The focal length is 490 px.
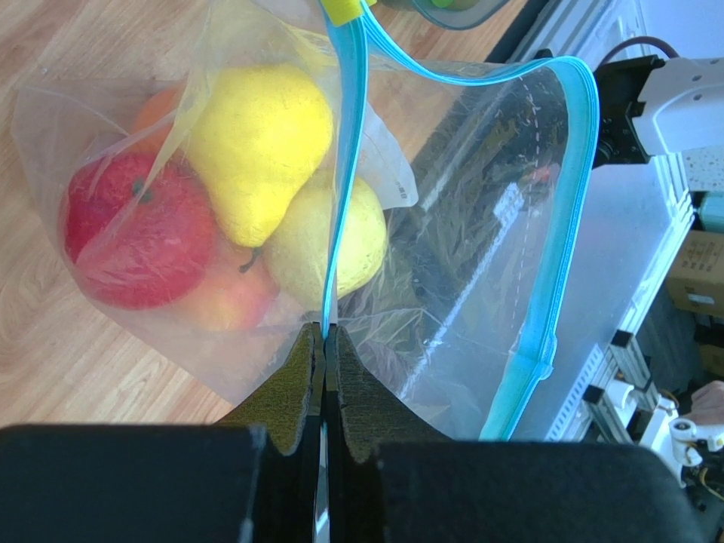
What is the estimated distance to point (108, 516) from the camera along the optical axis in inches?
1.12

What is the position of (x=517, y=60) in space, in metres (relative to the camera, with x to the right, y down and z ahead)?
(0.171, -0.233, 0.555)

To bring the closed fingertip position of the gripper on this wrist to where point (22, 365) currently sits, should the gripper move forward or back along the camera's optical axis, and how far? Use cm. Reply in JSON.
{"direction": "forward", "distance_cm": 13.5}

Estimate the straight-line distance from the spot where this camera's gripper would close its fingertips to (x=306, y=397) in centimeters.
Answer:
5.9

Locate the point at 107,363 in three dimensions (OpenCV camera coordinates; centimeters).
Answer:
(-17.2, 6.2, 31.8)

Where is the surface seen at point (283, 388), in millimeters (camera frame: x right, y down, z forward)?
(-15, 22, 93)

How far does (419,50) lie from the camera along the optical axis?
446mm

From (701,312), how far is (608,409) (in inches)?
127.42

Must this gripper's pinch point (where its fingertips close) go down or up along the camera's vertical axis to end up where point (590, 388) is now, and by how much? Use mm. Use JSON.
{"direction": "down", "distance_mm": 169}

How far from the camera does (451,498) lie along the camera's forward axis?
31 millimetres

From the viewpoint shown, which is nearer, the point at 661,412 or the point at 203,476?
the point at 203,476

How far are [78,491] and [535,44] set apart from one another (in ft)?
2.053

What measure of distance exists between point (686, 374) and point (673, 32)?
3952 millimetres

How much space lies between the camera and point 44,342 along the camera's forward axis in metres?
0.290

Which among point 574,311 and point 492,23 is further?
point 574,311

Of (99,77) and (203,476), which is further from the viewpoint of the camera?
(99,77)

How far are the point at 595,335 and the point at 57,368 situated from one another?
0.756 meters

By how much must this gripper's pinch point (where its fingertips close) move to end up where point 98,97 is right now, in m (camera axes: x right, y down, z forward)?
(-0.148, -0.125, 0.135)

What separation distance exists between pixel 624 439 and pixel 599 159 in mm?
629

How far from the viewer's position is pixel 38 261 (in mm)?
280

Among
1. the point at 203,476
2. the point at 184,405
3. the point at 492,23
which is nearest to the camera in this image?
the point at 203,476

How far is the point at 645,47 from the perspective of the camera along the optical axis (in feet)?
2.319

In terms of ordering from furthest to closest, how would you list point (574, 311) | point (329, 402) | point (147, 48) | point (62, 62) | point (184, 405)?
point (574, 311), point (184, 405), point (147, 48), point (62, 62), point (329, 402)

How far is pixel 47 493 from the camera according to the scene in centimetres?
2.9

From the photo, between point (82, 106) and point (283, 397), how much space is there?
0.270 m

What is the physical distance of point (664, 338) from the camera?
343.0 centimetres

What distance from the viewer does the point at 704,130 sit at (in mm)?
391
